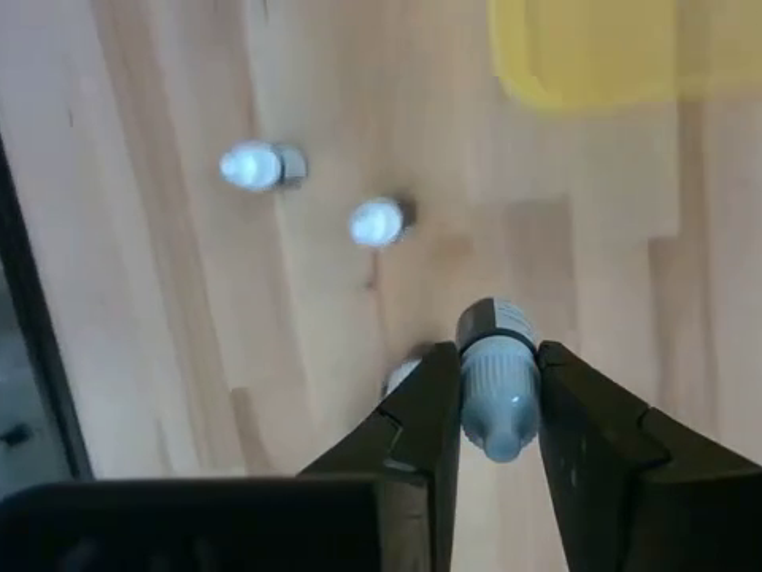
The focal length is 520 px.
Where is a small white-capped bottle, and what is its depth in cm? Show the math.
Pixel: (264, 166)
Opposite edges: (262, 142), (262, 189)
Span in pixels = 189 − 142 = 47 px
Actual span ≈ 1.9 cm
Distance from the camera = focal length × actual span / span in pixels = 520 × 1.9 / 47 = 21.0 cm
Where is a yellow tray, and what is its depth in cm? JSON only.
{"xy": [589, 56], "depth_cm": 20.5}
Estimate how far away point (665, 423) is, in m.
0.071
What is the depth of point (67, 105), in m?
0.246
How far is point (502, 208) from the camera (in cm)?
22.3
